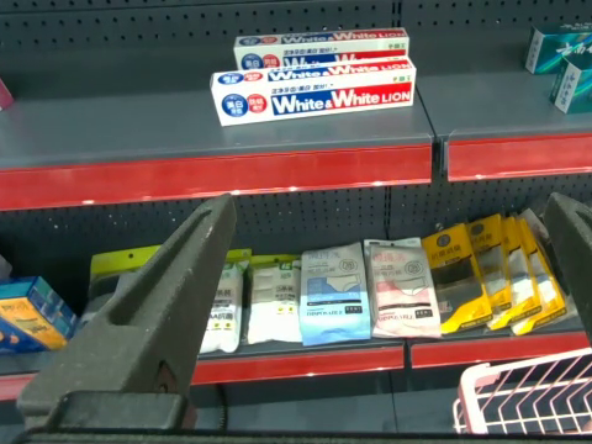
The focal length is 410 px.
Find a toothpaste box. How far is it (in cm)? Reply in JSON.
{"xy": [310, 48], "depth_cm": 47.9}
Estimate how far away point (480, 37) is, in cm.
60.7
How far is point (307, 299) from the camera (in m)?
0.711
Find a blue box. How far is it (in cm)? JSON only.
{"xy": [19, 318], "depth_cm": 64.3}
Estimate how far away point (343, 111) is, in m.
0.433
